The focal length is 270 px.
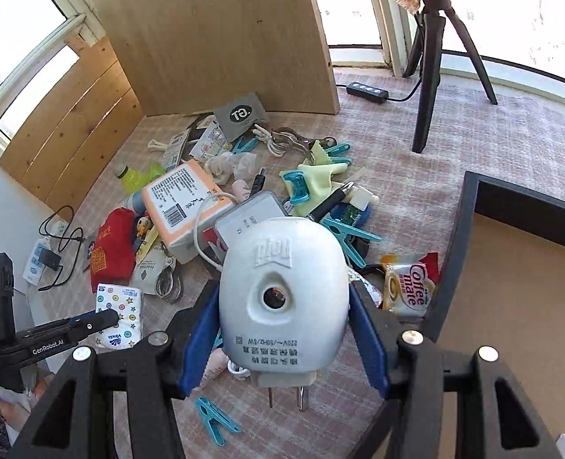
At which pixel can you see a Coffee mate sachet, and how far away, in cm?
(411, 291), 21.2 cm

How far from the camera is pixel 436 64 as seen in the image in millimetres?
213

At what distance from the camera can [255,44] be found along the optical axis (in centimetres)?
32.7

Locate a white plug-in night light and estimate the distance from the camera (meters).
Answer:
[284, 296], 0.097 meters

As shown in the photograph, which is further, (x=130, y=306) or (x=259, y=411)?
(x=130, y=306)

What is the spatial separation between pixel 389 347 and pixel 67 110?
787mm

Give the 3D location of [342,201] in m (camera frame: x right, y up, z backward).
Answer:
(0.060, 0.027, -0.267)

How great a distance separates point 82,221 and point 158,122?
0.303 m

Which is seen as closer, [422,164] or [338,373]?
[338,373]

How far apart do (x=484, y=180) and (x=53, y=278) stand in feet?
2.562

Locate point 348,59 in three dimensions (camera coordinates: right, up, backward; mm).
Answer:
(114, 292, -398)

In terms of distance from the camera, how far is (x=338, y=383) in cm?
20.7

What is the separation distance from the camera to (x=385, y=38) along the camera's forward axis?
1.055 feet

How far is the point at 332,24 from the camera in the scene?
377 millimetres

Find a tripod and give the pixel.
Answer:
(431, 51)

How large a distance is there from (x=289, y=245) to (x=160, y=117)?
0.650 meters

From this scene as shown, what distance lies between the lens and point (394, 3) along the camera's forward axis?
0.250 m

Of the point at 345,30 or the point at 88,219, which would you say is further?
the point at 88,219

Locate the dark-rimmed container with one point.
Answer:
(551, 318)

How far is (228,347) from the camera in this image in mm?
97

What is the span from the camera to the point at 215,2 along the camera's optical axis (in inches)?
11.44
